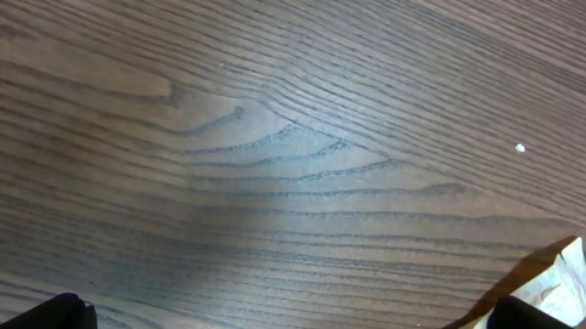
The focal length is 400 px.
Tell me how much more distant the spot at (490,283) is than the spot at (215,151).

4.6 centimetres

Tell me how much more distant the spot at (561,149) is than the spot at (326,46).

4.0 centimetres

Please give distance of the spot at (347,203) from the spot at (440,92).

8.8 centimetres

